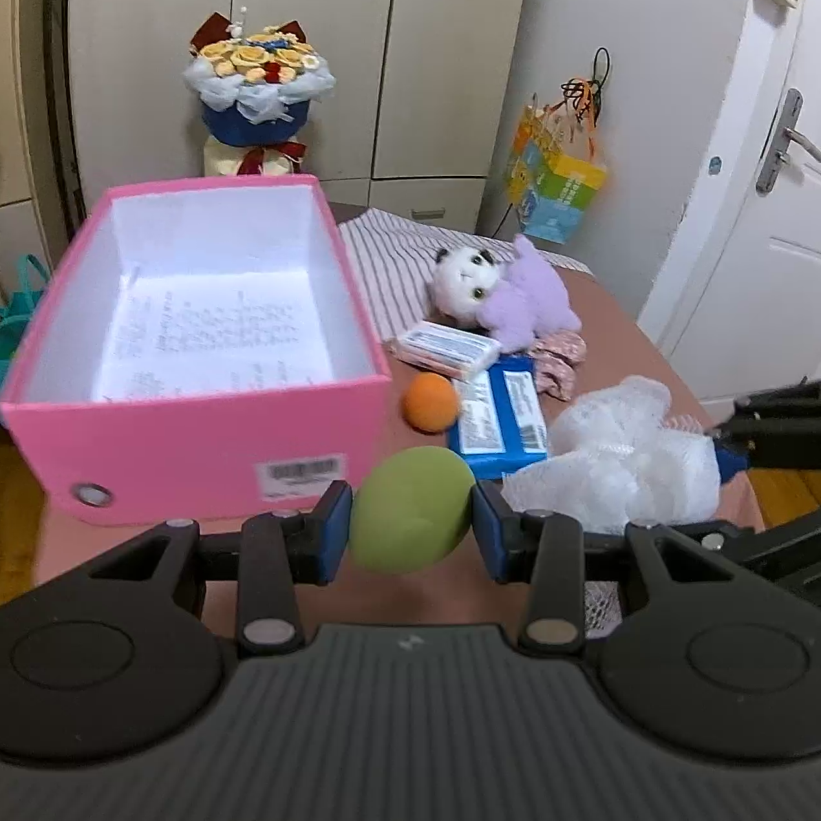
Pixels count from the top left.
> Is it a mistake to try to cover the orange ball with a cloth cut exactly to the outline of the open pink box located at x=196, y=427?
no
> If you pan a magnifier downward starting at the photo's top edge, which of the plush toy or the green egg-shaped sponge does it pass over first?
the plush toy
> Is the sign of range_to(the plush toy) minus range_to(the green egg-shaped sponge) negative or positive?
positive
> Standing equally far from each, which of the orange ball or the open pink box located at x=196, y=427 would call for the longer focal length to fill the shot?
the orange ball
